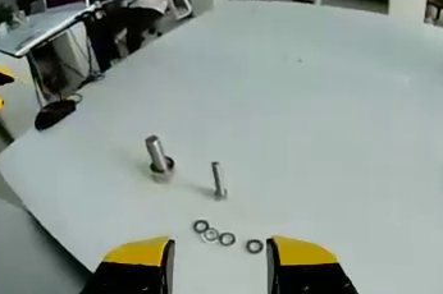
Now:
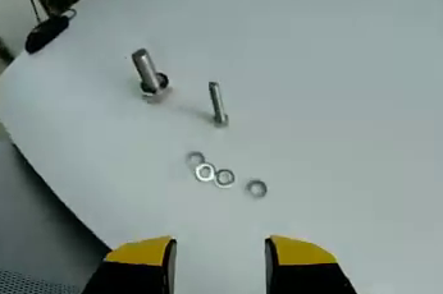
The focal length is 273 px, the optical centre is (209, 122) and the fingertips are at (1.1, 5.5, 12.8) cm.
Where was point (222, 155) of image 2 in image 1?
[223, 221]
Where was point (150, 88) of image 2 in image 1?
[158, 169]
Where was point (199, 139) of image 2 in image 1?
[203, 210]
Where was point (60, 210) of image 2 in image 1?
[76, 270]
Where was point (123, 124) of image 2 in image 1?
[135, 199]
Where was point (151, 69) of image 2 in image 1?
[161, 153]
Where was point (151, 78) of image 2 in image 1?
[160, 161]
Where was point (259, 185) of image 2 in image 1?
[256, 243]
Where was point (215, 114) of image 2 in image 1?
[216, 189]
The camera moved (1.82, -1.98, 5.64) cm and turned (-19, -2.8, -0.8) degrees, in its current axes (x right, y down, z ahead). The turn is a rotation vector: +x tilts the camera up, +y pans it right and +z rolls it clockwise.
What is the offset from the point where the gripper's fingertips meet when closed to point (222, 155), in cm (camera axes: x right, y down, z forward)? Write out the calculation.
Same point in image 1: (223, 221)
Lens distortion: too large to triangulate
Estimated depth ≈ 26.8 cm
Right of the camera = (x − centre x) × depth ÷ focal length = (222 − 209) × 26.8 ÷ 273 = 1.3 cm
Down from the camera = (y − centre y) × depth ÷ focal length = (155 − 122) × 26.8 ÷ 273 = 3.2 cm
From the fingertips = (right, down, depth) − fingertips = (1.3, 3.2, 26.8) − (1.1, 5.5, 12.8) = (0.2, -2.3, 14.0) cm
If I closed now, would that point be between the fingertips? no
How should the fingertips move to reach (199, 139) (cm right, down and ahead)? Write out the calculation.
Same point in image 1: (203, 210)
Lens distortion: too large to triangulate
Estimated depth ≈ 28.2 cm
Right of the camera = (x − centre x) × depth ÷ focal length = (199 − 209) × 28.2 ÷ 273 = -1.0 cm
Down from the camera = (y − centre y) × depth ÷ focal length = (139 − 122) × 28.2 ÷ 273 = 1.8 cm
From the fingertips = (right, down, depth) − fingertips = (-1.0, 1.8, 28.2) − (1.1, 5.5, 12.8) = (-2.1, -3.7, 15.4) cm
If I closed now, would that point be between the fingertips? no
